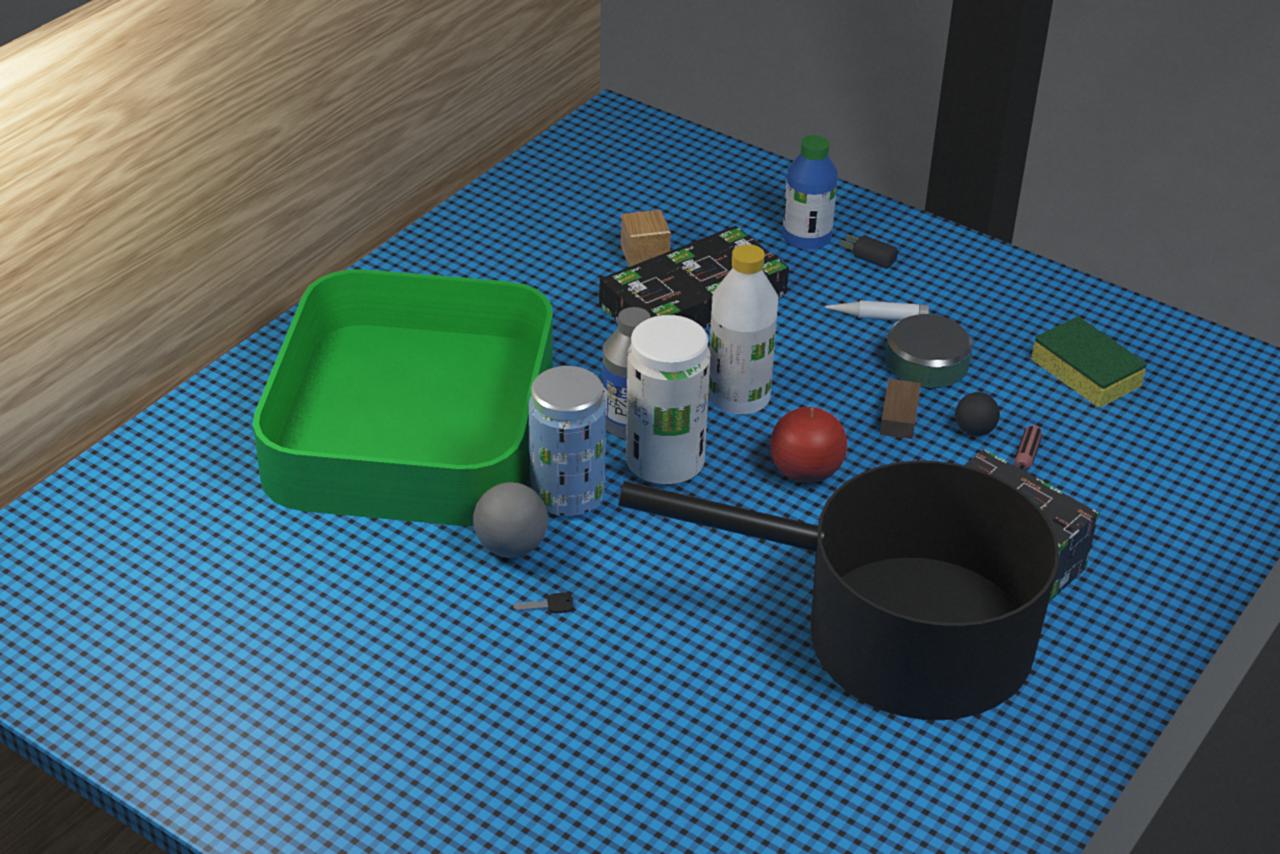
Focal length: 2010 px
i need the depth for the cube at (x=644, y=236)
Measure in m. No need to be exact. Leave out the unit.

2.1

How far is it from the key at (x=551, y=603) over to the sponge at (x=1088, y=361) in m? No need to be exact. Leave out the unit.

0.6

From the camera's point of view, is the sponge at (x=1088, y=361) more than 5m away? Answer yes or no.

No.

